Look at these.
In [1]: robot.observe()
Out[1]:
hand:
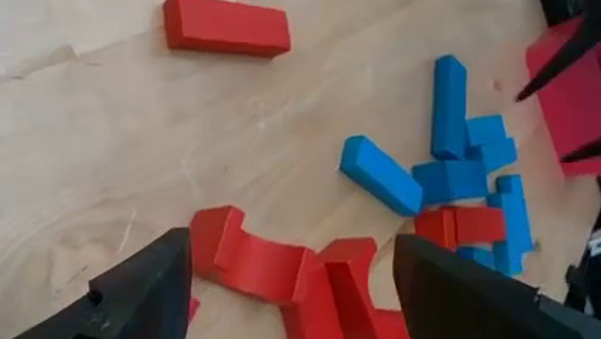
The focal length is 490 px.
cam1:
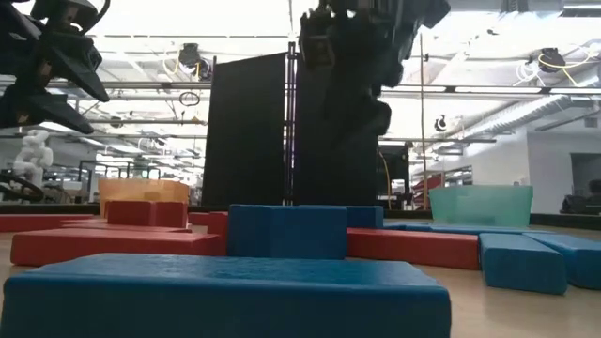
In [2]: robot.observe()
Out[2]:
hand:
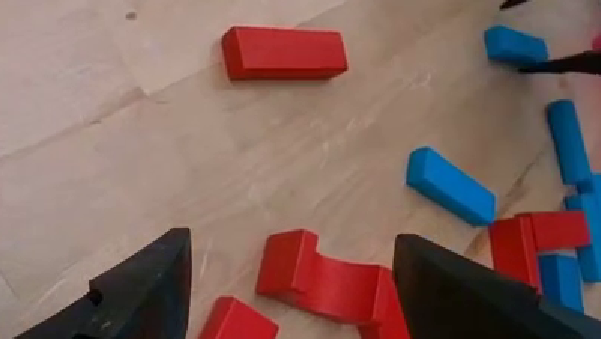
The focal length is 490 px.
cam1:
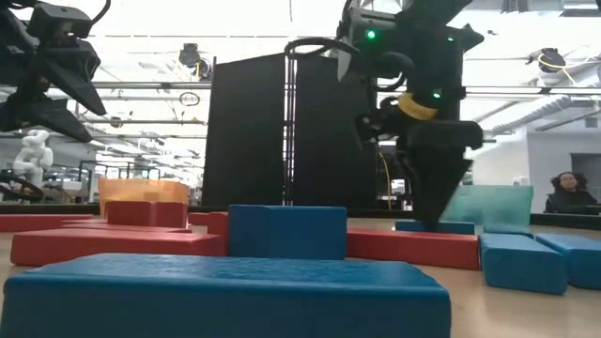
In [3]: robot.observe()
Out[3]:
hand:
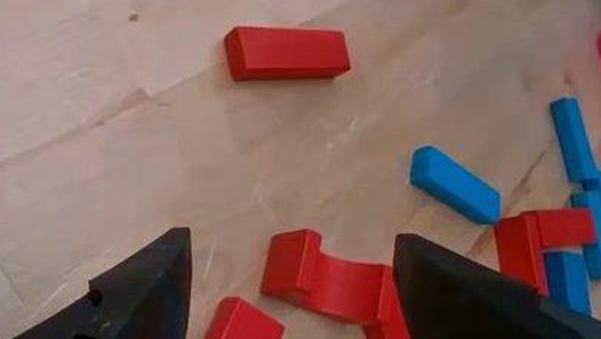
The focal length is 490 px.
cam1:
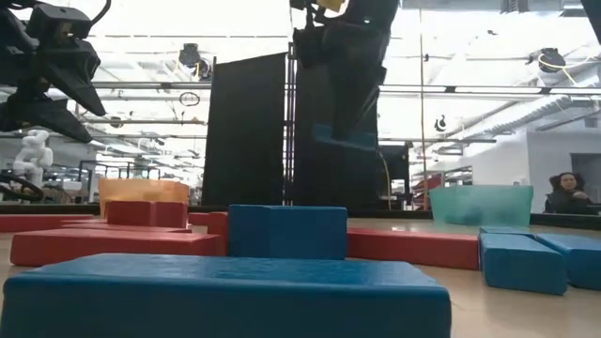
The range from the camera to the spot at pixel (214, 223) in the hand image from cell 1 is 23 centimetres.
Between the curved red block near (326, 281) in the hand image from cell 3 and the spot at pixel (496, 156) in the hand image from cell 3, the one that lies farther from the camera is the spot at pixel (496, 156) in the hand image from cell 3.
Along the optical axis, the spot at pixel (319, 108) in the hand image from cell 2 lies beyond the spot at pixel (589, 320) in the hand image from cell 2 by 22 centimetres.
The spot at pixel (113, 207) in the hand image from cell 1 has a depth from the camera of 21 centimetres.
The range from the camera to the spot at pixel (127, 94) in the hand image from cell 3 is 22 centimetres.
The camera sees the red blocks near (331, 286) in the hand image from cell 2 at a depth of 25 centimetres.
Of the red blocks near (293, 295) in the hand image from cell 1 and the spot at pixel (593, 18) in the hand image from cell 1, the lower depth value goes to the red blocks near (293, 295) in the hand image from cell 1.
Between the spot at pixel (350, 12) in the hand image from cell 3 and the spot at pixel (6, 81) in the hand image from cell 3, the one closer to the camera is the spot at pixel (6, 81) in the hand image from cell 3.
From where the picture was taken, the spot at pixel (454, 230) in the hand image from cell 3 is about 35 centimetres away.
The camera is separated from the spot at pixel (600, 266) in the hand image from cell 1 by 78 centimetres.
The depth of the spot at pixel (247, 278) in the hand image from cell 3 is 24 centimetres.
